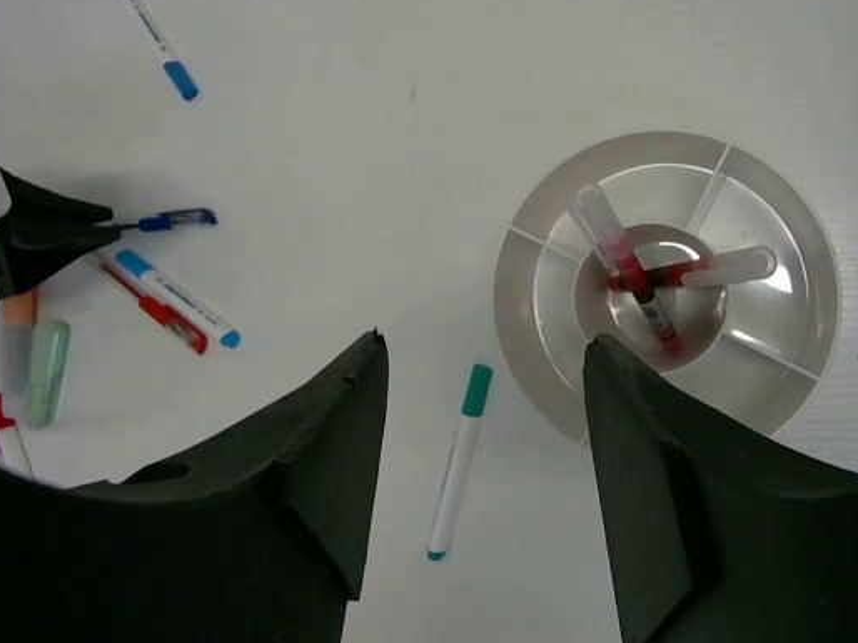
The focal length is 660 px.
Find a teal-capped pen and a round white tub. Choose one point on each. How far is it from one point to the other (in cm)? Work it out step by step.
Teal-capped pen: pixel (456, 463), depth ≈ 40.2 cm
Round white tub: pixel (536, 346), depth ≈ 30.9 cm
Difference in the image plane ≈ 9.6 cm
Depth difference = 40.2 − 30.9 = 9.3 cm
Distance = √(difference in the image plane² + depth difference²) = √(9.6² + 9.3²) = 13.4 cm
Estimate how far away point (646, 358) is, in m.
0.276
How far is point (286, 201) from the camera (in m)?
0.453
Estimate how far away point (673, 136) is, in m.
0.287
